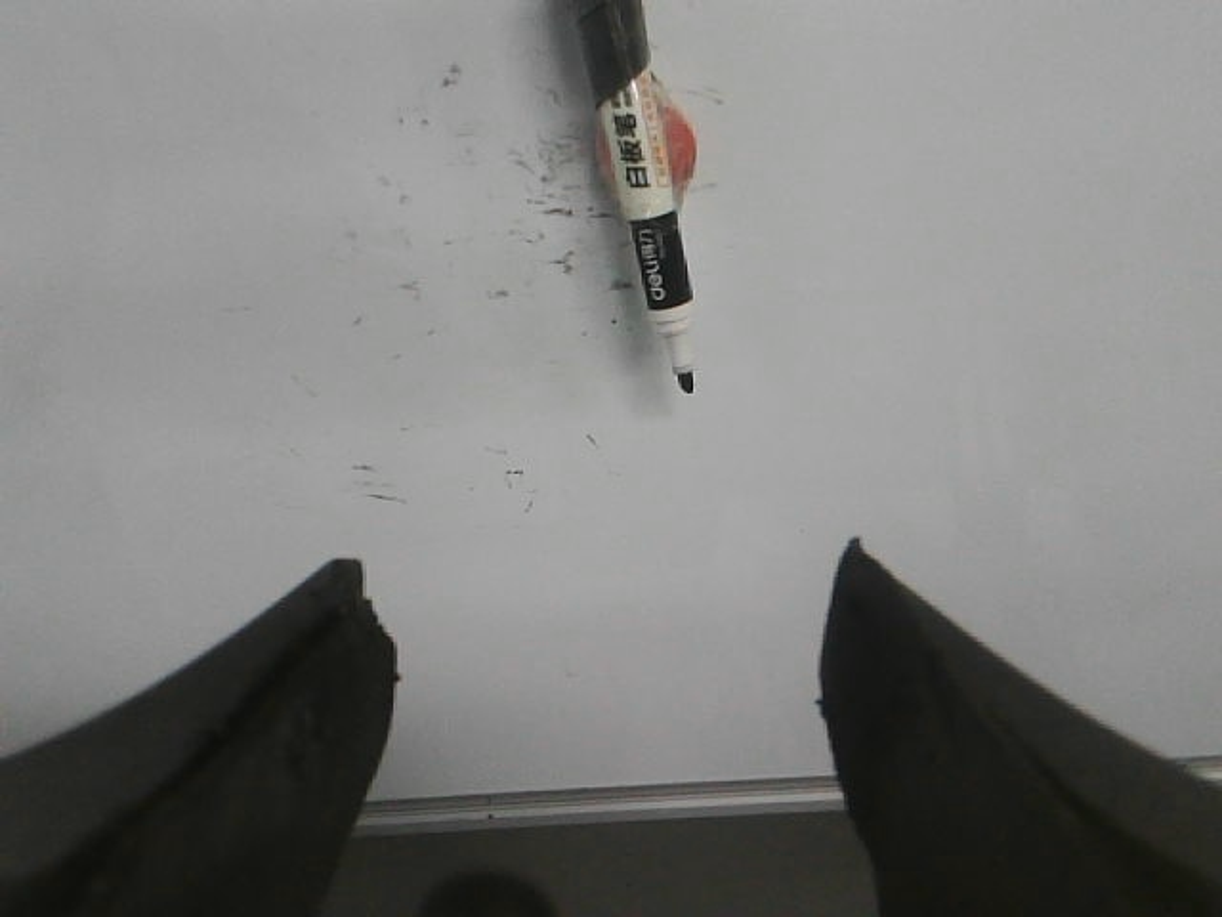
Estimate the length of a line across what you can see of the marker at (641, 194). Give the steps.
Physical size ~ 1.6 cm
Edges: (620, 199), (674, 187)
Apparent size = sqrt((674 - 620)**2 + (199 - 187)**2) = 55 px
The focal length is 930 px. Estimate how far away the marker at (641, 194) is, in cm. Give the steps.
Distance from the camera = focal length * physical size / apparent size = 930 * 1.6 / 55 = 27.1 cm
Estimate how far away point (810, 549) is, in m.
0.347
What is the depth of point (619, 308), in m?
0.308
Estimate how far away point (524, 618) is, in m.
0.357
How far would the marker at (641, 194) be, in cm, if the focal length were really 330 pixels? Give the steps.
Distance from the camera = focal length * physical size / apparent size = 330 * 1.6 / 55 = 9.6 cm
